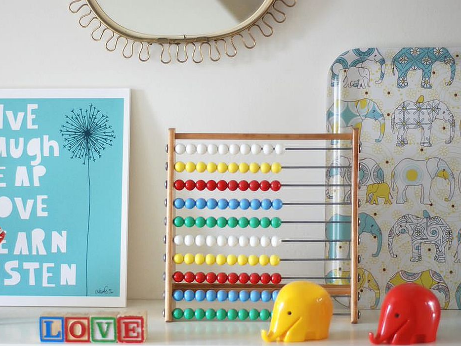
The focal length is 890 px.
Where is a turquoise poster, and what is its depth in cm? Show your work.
Position in the image: (52, 194)
Opposite edges: (43, 89), (59, 305)
Size in pixels = √((59 - 43)² + (305 - 89)²) = 217 px
Actual size ≈ 32.1 cm
Distance from the camera = focal length · actual size / size in pixels = 890 · 32.1 / 217 = 131.7 cm
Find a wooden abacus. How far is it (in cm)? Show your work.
Position in the image: (243, 279)
Opposite edges: (165, 319), (355, 130)
Size in pixels = √((355 - 165)² + (319 - 130)²) = 268 px
Actual size ≈ 36.2 cm
Distance from the camera = focal length · actual size / size in pixels = 890 · 36.2 / 268 = 120.2 cm
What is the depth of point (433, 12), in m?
1.30
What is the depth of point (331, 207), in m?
1.31
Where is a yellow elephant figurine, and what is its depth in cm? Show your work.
Position in the image: (300, 314)
Opposite edges: (265, 340), (327, 292)
Size in pixels = √((327 - 265)² + (340 - 292)²) = 78 px
Actual size ≈ 9.7 cm
Distance from the camera = focal length · actual size / size in pixels = 890 · 9.7 / 78 = 110.7 cm
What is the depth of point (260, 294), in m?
1.20
